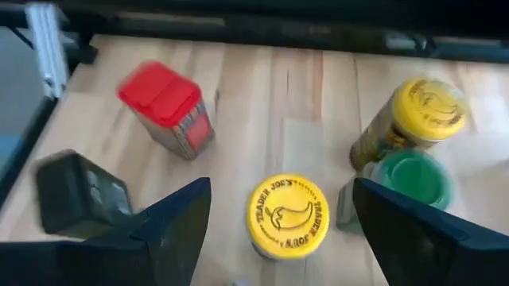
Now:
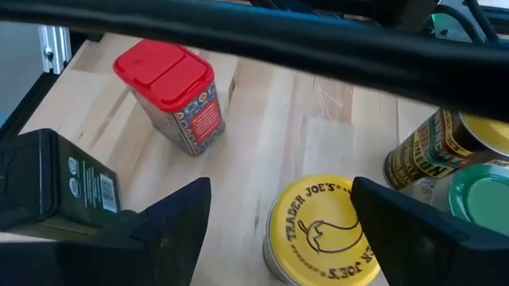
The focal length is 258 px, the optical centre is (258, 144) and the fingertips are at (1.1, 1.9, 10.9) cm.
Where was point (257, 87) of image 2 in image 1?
[239, 96]
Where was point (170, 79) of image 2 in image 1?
[165, 100]
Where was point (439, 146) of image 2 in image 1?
[384, 136]
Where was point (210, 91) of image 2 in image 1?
[199, 106]
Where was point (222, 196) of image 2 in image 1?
[217, 193]
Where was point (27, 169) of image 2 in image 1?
[59, 185]
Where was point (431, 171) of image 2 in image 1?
[381, 155]
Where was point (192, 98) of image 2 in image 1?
[184, 113]
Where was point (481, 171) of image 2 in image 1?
[405, 154]
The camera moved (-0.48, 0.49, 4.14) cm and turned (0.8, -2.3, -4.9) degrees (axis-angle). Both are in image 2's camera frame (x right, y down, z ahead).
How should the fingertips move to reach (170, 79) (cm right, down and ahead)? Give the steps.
In image 1: (165, 100)
Lens distortion: small
Without the rotation = (165, 100) rotated by (-0.8, 2.3, 4.9) degrees = (181, 97)
Parallax in y = 97 − 79 = 18 px
Pixels from centre = 97 − 144 = -47 px
Depth = (focal length × move down − pixels from centre × move ahead) ÷ parallax = (258 × 0.49 − (-47) × 4.14) ÷ 18 = (126.42 − (-194.58)) ÷ 18 = 321 ÷ 18 = 17.8 cm
Right of the camera = (x − centre x) × depth ÷ focal length = (170 − 258) × 17.8 ÷ 258 = -6.1 cm
Down from the camera = (y − centre y) × depth ÷ focal length = (79 − 144) × 17.8 ÷ 258 = -4.5 cm
From the fingertips = (right, down, depth) − fingertips = (-6.1, -4.5, 17.8) − (1.1, 1.9, 10.9) = (-7.2, -6.4, 6.9) cm
Would the fingertips close on that exact spot? no
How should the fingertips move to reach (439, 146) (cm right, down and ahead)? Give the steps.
In image 1: (384, 136)
Lens distortion: small
Without the rotation = (384, 136) rotated by (-0.8, 2.3, 4.9) degrees = (397, 151)
Parallax in x = 397 − 439 = -42 px
Pixels from centre = 397 − 258 = 139 px
Depth = (focal length × move right − pixels from centre × move ahead) ÷ parallax = (258 × (-0.48) − 139 × 4.14) ÷ (-42) = (-123.84 − 575.46) ÷ (-42) = -699.3 ÷ (-42) = 16.6 cm
Right of the camera ≈ 11.8 cm
Down from the camera ≈ 0.2 cm
From the fingertips = (right, down, depth) − fingertips = (11.8, 0.2, 16.6) − (1.1, 1.9, 10.9) = (10.7, -1.7, 5.7) cm
Would the fingertips close on that exact spot? no
